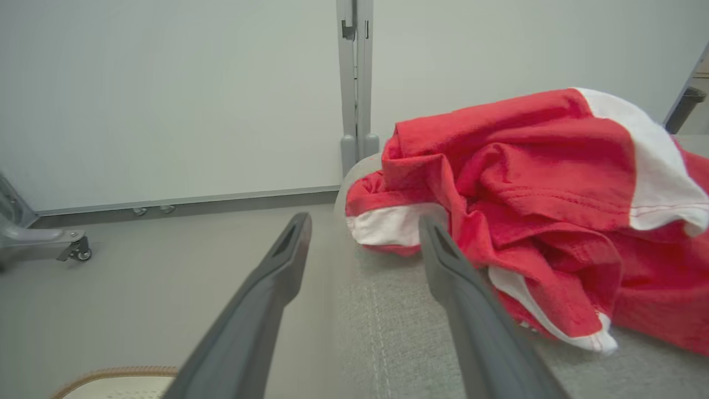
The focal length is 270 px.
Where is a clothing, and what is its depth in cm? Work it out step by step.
Position in the image: (560, 183)
Edge pixels: (526, 322), (530, 95)
Span in the image = √((530 − 526)² + (322 − 95)²) = 227 px
Actual span ≈ 14.1 cm
Depth = focal length × actual span / span in the image = 270 × 14.1 / 227 = 16.8 cm
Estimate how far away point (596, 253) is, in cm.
14.0
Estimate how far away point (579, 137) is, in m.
0.147
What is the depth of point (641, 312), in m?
0.146
